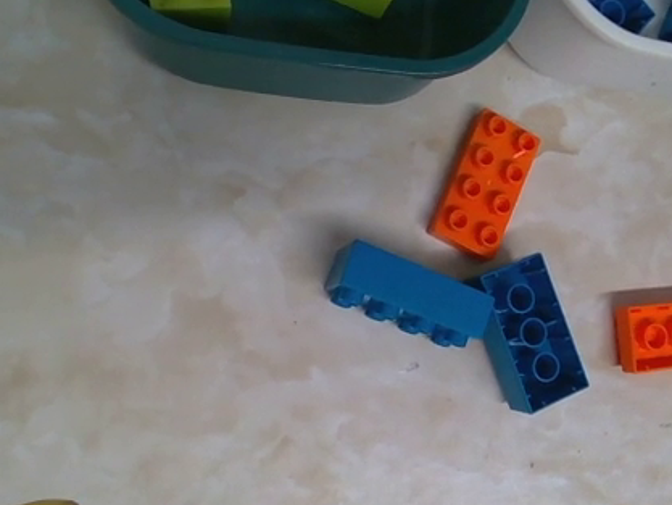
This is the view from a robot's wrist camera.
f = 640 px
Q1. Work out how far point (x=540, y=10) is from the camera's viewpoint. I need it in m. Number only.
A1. 0.270

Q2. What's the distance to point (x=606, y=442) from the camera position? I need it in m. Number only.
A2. 0.297

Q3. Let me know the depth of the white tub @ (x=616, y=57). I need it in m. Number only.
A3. 0.267

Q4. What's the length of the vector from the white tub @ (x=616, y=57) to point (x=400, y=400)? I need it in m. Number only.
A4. 0.171

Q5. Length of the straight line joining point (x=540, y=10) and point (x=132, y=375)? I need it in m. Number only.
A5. 0.225

